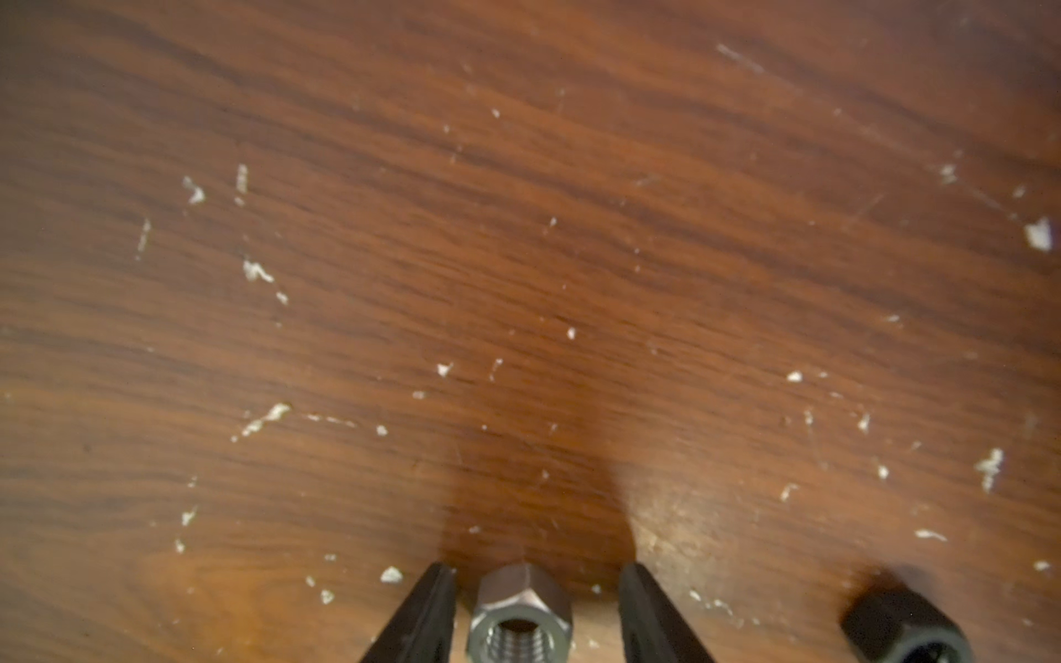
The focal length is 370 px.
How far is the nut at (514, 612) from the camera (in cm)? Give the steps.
Physical size ≈ 2.3 cm
Edge pixels: (473, 612), (571, 612)
Apparent size = 571 - 473 = 98 px
Depth = focal length * physical size / apparent size = 370 * 2.3 / 98 = 8.7 cm
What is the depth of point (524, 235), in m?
0.079
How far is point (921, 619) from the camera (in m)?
0.087
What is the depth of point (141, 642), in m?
0.097
